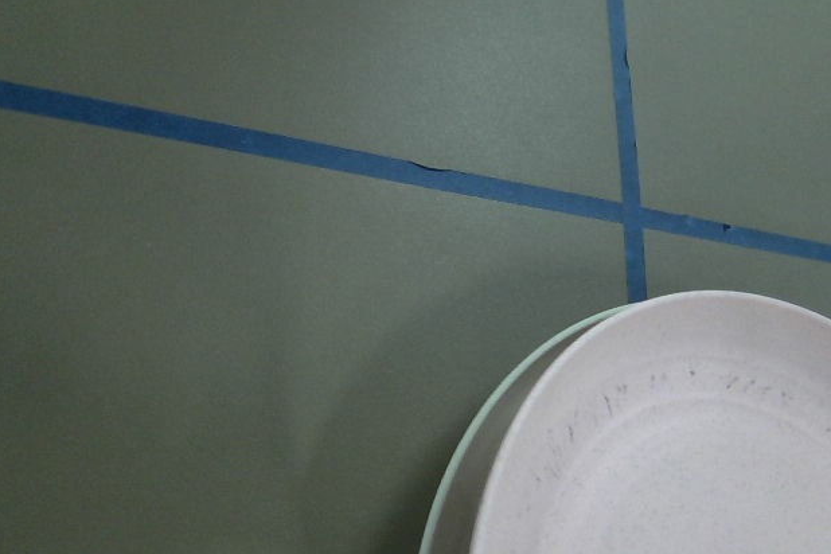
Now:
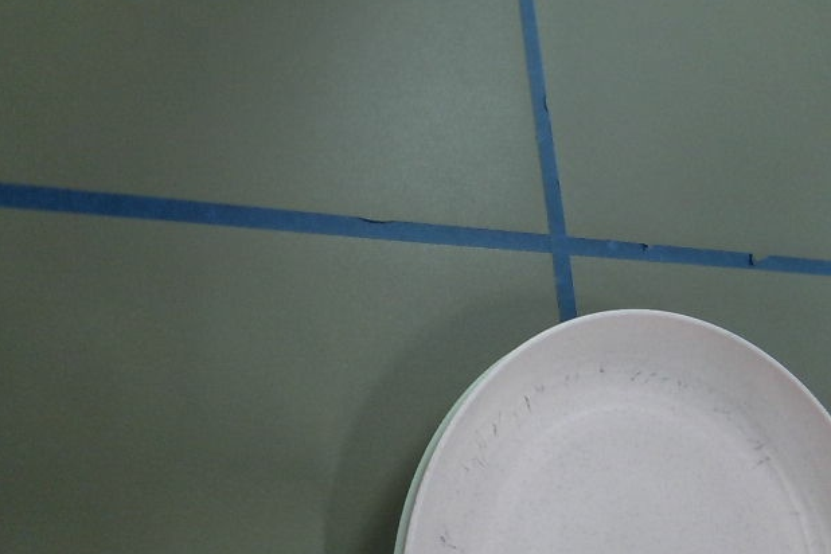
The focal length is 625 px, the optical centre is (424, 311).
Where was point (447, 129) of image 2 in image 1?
[516, 75]
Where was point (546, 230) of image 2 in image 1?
[619, 198]
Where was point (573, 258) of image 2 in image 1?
[647, 232]
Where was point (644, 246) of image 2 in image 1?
[726, 227]
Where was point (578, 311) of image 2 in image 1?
[649, 291]
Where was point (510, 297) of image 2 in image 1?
[574, 268]
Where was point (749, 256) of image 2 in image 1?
out of view
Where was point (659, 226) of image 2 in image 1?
[743, 206]
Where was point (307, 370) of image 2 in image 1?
[341, 326]
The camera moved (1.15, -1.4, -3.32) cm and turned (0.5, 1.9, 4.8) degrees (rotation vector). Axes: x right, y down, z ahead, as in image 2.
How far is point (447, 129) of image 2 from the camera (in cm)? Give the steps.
Match in image 1: (516, 75)
Lens distortion: small
Corrected for the turn = (516, 75) rotated by (-0.5, -1.9, -4.8) degrees = (475, 76)
Shift in y = 76 − 129 = -53 px
Pixels from centre = 76 − 311 = -235 px
Depth = (focal length × move down − pixels from centre × move ahead) ÷ shift = (625 × (-1.4) − (-235) × (-3.32)) ÷ (-53) = (-875 − 780.2) ÷ (-53) = -1655.2 ÷ (-53) = 31.2 cm
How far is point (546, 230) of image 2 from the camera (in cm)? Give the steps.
Match in image 1: (619, 198)
Lens distortion: small
Corrected for the turn = (619, 198) rotated by (-0.5, -1.9, -4.8) degrees = (586, 190)
Shift in x = 586 − 546 = 40 px
Pixels from centre = 586 − 424 = 162 px
Depth = (focal length × move right − pixels from centre × move ahead) ÷ shift = (625 × 1.15 − 162 × (-3.32)) ÷ 40 = (718.75 − (-537.84)) ÷ 40 = 1256.59 ÷ 40 = 31.4 cm
